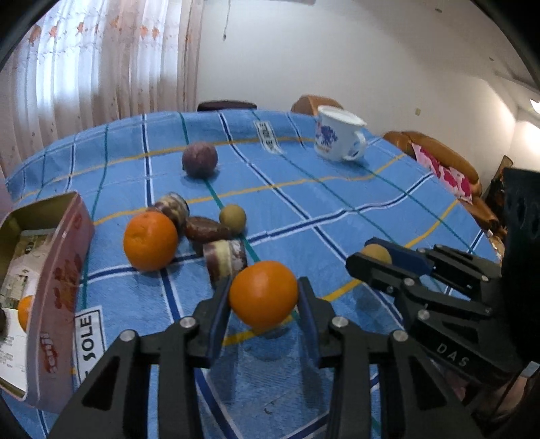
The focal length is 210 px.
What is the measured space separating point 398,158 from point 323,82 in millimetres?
2253

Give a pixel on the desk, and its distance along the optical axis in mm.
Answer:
(338, 209), 241 mm

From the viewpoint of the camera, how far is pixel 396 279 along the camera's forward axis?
4.19 inches

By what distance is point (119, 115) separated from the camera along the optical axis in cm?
96.2

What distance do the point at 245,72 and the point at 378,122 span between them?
5.822 ft

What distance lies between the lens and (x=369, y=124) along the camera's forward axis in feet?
7.066

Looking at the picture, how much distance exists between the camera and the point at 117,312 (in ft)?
0.377

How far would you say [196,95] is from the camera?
1.993 metres

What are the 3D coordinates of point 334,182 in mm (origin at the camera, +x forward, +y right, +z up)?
(301, 110, 75)

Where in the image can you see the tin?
(57, 270)

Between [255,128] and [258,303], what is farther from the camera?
[255,128]

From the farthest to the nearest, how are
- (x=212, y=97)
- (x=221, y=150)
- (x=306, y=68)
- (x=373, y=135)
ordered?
(x=212, y=97) → (x=306, y=68) → (x=373, y=135) → (x=221, y=150)

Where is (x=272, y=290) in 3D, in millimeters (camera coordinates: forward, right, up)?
(99, 4, -29)

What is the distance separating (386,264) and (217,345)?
0.109 meters

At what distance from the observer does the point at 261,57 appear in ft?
5.672

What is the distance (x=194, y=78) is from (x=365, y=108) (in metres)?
2.073

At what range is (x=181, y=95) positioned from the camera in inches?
65.73

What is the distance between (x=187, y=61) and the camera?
5.003 ft

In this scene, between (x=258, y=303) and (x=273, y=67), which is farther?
(x=273, y=67)
